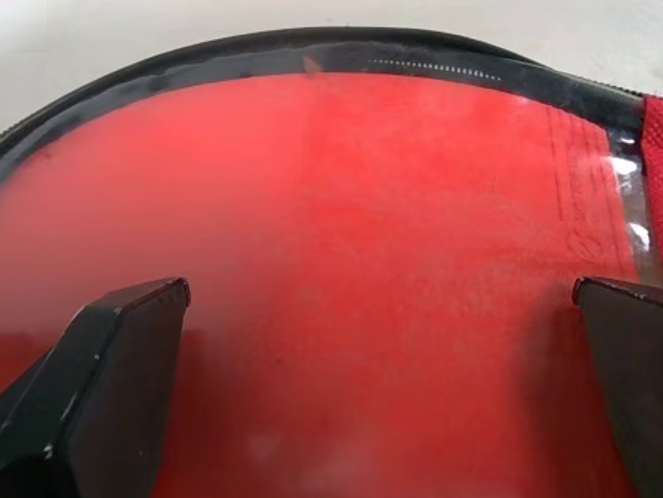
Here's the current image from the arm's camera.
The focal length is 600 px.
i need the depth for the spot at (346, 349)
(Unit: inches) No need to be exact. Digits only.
4

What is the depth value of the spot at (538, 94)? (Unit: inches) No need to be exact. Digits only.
5

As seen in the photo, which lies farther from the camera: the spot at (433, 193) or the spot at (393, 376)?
spot at (433, 193)

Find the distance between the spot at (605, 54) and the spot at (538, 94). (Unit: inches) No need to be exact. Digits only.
2

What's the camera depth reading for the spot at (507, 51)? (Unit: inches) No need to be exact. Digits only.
6

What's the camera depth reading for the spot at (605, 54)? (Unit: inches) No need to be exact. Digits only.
6

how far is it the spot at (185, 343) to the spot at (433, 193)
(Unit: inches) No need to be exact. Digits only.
2

